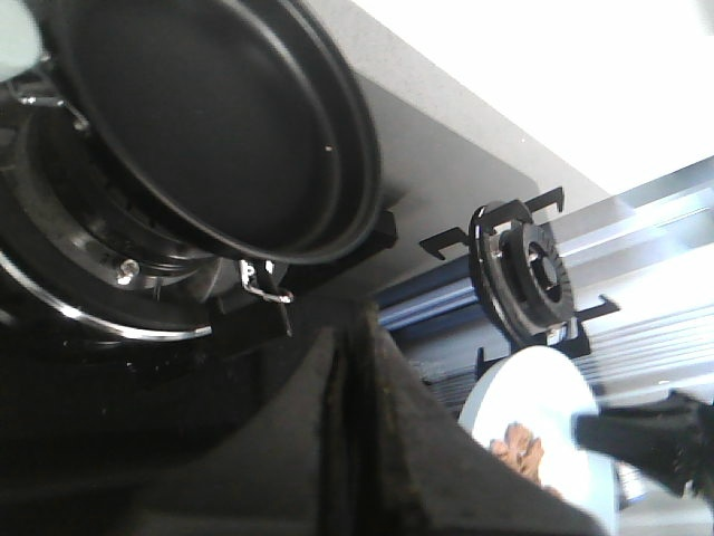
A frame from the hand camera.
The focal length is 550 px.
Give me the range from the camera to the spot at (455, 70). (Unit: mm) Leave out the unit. 695
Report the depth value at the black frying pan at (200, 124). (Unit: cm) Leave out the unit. 24.4
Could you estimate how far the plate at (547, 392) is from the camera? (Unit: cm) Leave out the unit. 37.8
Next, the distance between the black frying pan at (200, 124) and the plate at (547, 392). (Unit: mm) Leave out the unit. 286
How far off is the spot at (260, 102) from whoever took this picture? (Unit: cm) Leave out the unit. 28.8
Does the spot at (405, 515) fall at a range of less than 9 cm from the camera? yes
